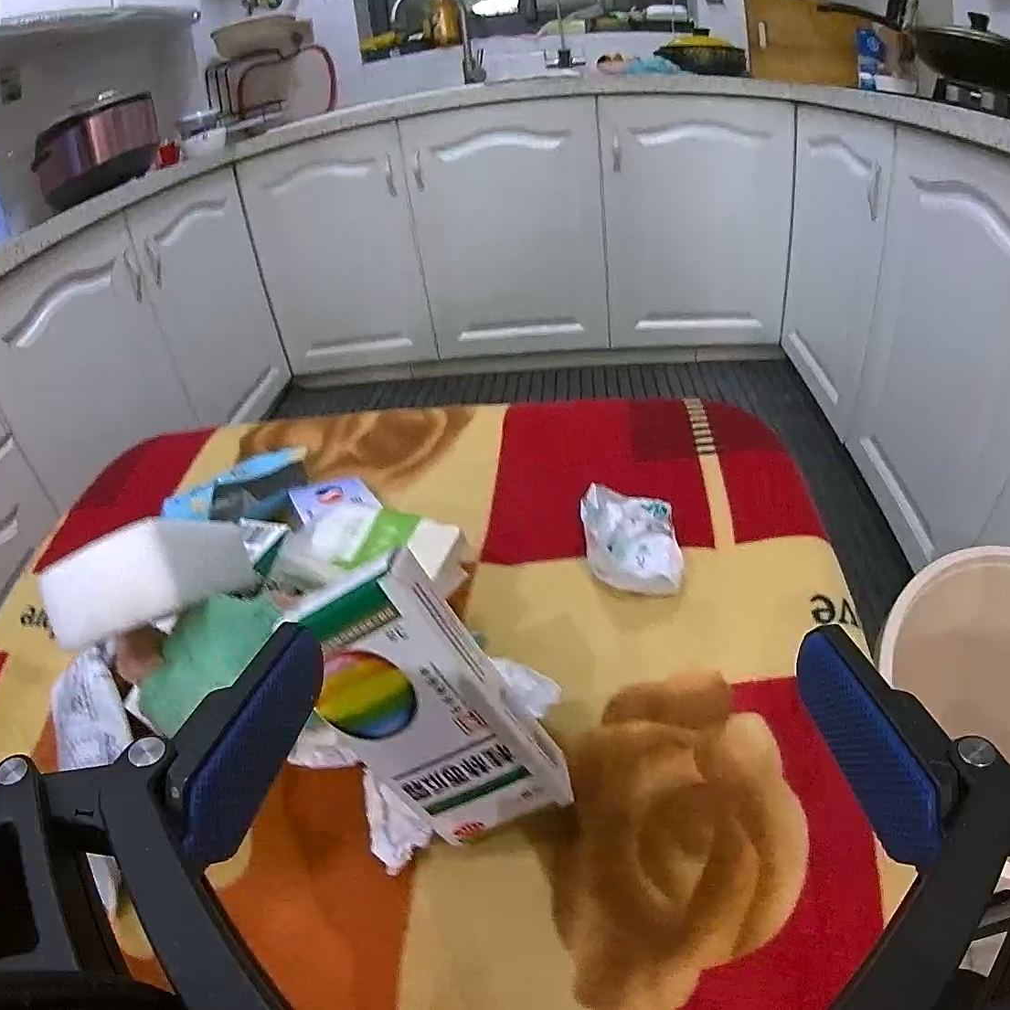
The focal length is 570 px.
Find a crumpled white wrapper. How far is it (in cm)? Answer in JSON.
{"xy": [630, 539], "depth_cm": 26.2}
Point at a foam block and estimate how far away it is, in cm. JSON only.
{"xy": [146, 572], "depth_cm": 13.7}
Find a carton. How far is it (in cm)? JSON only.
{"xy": [456, 707], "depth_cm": 15.7}
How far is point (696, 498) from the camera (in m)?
0.315
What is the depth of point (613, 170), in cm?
115.4
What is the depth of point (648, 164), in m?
1.142
